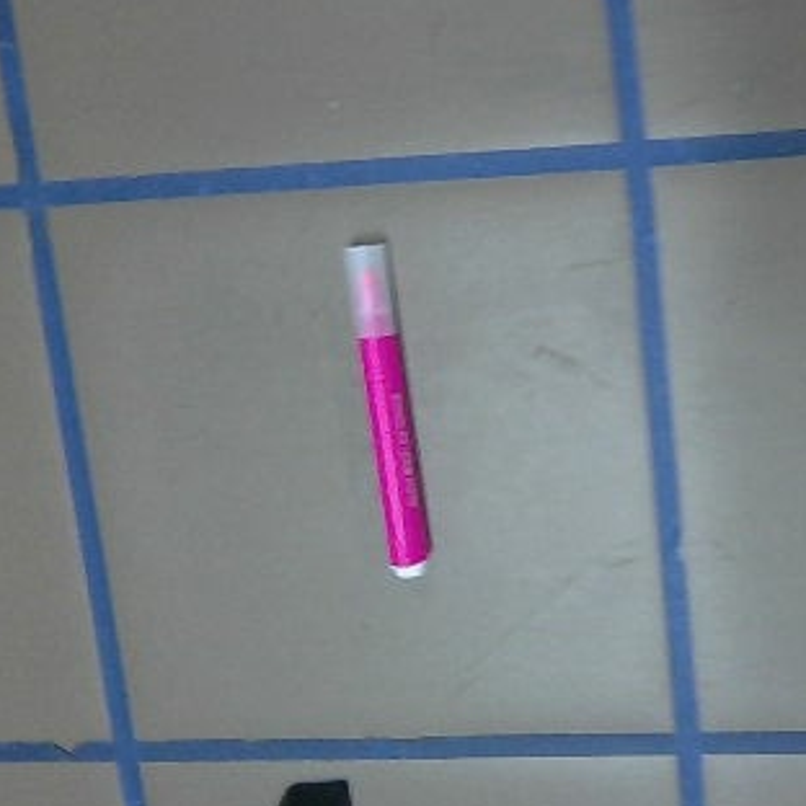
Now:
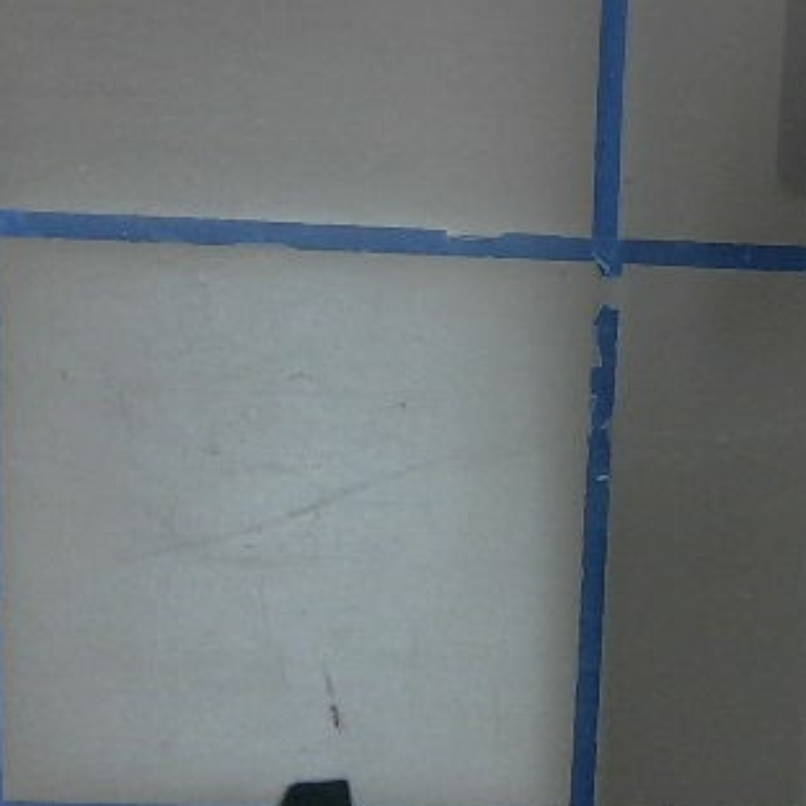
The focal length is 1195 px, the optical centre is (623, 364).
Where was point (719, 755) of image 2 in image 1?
out of view
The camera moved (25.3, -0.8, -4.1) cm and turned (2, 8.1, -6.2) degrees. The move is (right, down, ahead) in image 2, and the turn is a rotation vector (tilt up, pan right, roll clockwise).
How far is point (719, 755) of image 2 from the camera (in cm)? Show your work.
Same point in image 1: out of view, so can't triangulate
Estimated depth ~ 50.4 cm
